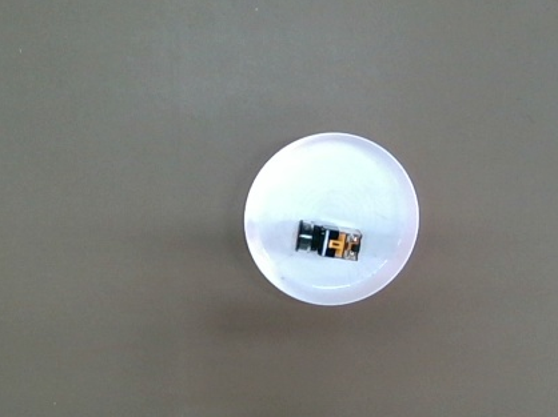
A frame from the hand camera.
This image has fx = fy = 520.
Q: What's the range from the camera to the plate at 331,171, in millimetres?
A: I'd estimate 552 millimetres.
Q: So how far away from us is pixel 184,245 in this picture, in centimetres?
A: I'd estimate 56.8 centimetres.
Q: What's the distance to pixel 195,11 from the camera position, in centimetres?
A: Around 53.6 centimetres.
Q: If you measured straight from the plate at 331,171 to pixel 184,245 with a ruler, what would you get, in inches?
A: I'd say 7.0 inches.
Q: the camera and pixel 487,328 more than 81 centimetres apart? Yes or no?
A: No
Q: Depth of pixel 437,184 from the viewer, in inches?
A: Depth: 22.1 inches.
